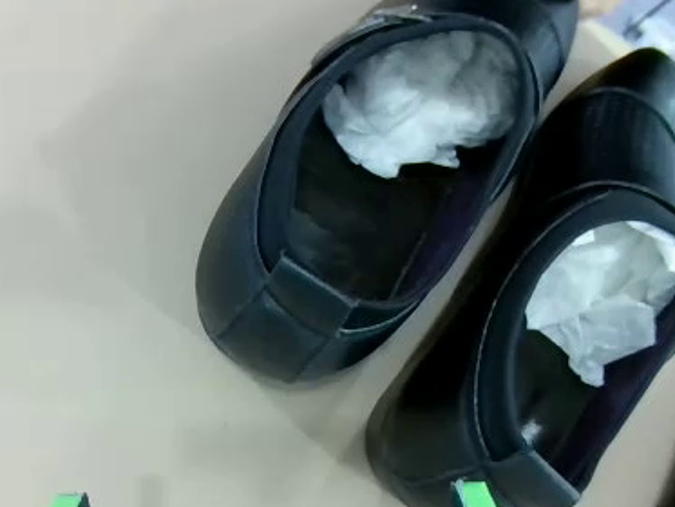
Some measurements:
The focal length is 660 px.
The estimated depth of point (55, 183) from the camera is 253 mm.
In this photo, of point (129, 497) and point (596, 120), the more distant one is point (596, 120).
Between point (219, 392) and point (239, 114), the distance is 119 mm.
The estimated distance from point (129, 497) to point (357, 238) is 136 mm.
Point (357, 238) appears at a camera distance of 263 mm.
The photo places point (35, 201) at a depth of 249 mm.
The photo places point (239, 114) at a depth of 281 mm.
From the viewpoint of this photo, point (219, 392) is 251 mm away.
